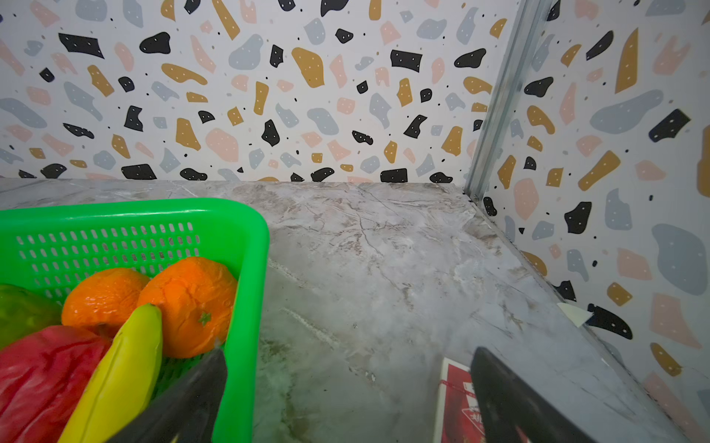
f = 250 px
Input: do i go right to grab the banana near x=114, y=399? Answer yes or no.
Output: No
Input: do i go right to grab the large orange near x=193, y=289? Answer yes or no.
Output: No
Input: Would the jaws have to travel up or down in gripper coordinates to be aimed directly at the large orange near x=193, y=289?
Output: Down
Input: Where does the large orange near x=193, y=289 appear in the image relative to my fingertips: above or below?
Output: Above
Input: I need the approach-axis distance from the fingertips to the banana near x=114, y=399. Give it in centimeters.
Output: 2.0 centimeters
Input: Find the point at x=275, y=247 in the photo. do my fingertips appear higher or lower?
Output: Lower
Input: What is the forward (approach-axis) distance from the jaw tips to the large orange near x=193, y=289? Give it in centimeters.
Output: 7.7 centimeters
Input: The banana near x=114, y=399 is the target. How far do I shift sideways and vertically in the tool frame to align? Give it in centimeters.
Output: Left by 12.9 centimeters and down by 5.7 centimeters
